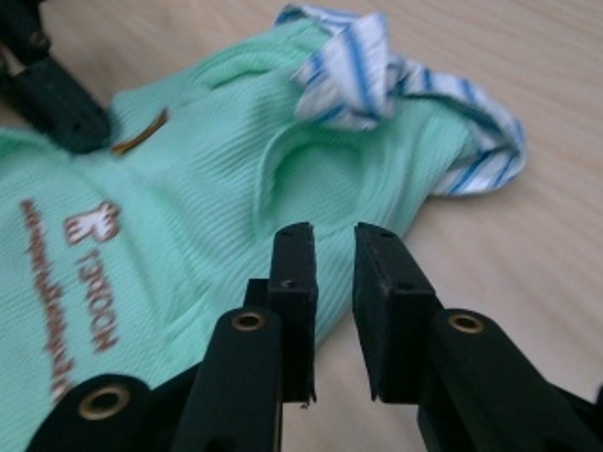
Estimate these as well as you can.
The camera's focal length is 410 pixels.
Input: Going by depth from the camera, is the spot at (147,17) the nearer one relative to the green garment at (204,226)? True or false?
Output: False.
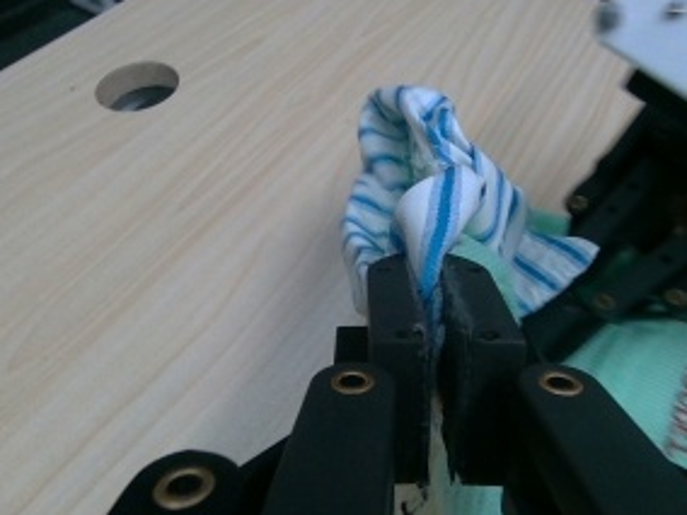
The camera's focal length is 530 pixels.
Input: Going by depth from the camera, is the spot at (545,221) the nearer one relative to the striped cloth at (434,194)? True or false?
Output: False.
